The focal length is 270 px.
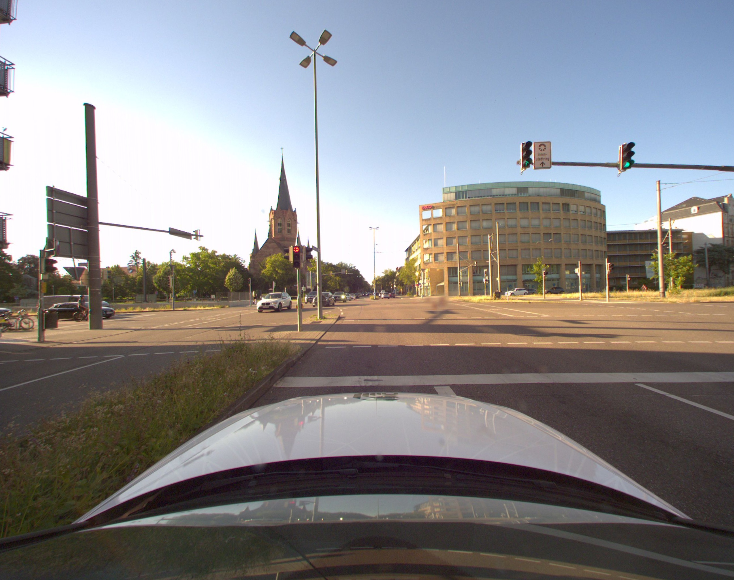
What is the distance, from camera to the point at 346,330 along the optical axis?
10.2 m

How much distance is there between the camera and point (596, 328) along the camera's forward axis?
9.65m

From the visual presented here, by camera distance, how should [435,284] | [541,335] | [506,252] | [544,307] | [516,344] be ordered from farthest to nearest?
[435,284] > [506,252] > [544,307] > [541,335] > [516,344]

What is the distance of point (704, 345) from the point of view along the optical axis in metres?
6.86

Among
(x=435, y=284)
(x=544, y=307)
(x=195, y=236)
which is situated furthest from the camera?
(x=435, y=284)

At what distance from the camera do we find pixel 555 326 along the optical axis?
10.2 meters

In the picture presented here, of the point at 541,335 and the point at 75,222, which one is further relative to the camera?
the point at 75,222

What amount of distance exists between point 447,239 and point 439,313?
52.9 meters

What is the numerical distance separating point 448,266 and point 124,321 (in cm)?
5788

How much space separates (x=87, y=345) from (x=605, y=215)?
9700 centimetres

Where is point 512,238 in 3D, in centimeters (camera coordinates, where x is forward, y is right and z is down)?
(6243, 3194, -1130)

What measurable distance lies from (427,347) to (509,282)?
63426 mm

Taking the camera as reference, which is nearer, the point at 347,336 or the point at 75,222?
the point at 347,336

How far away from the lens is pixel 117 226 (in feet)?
51.2

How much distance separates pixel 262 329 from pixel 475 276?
59.8 metres

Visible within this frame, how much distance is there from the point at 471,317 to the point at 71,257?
2026cm

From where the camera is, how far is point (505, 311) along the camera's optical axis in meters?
16.4

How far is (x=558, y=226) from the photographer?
63.2 m

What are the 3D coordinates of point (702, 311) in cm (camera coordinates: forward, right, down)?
(1451, 1745, 122)

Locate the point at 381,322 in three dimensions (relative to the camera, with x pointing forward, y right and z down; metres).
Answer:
(12.45, 0.44, 1.52)

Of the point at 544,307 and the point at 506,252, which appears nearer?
the point at 544,307

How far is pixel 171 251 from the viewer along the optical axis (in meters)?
62.9

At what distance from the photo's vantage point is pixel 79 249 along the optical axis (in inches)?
554
